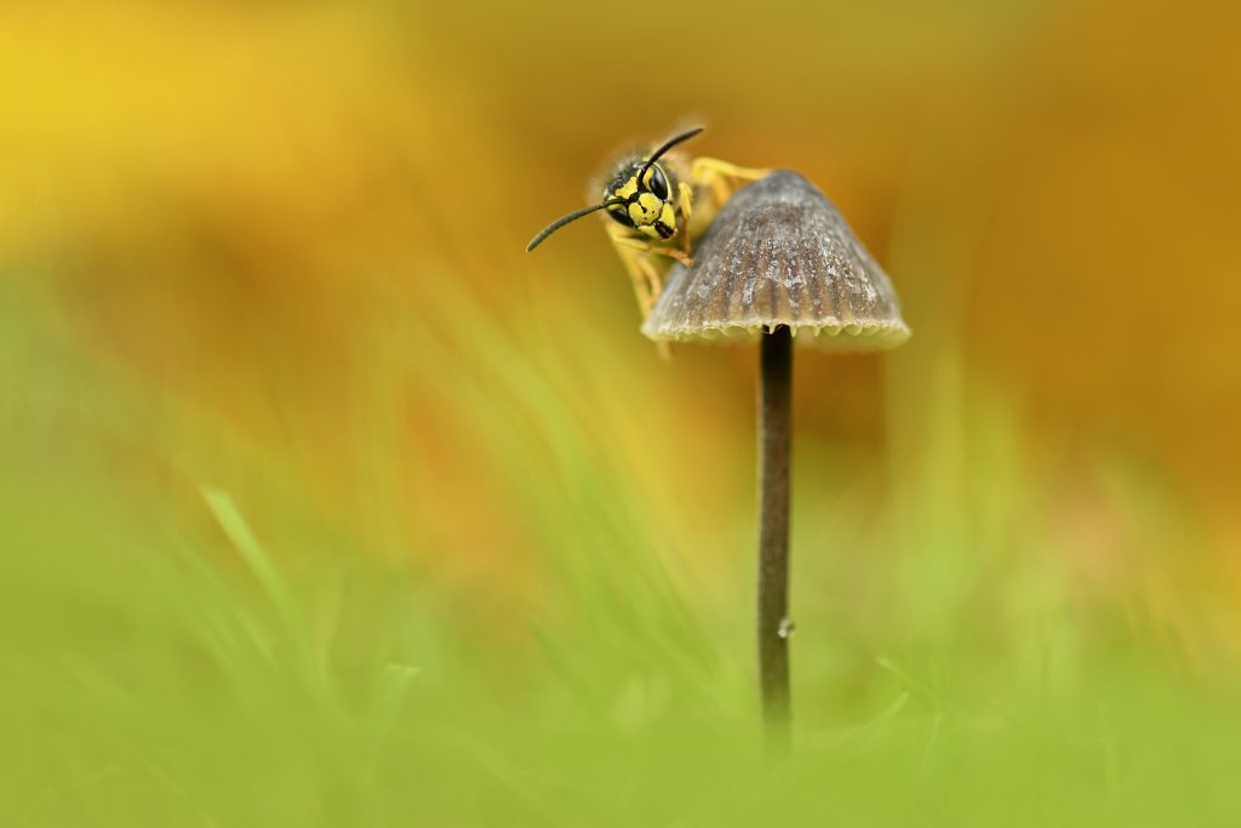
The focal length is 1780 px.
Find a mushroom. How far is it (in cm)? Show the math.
Location: (776, 304)
Opposite edges: (776, 746), (781, 170)
Apparent size = sqrt((781 - 776)^2 + (746 - 170)^2) = 576 px
Physical size ≈ 2.9 cm
Depth = focal length * physical size / apparent size = 1780 * 2.9 / 576 = 9.0 cm
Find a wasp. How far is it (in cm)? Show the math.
Location: (658, 209)
Opposite edges: (526, 251), (725, 161)
Apparent size = sqrt((725 - 526)^2 + (251 - 161)^2) = 218 px
Physical size ≈ 1.2 cm
Depth = focal length * physical size / apparent size = 1780 * 1.2 / 218 = 9.8 cm
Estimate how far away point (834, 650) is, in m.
0.133
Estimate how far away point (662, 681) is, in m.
0.103
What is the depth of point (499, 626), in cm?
13.2
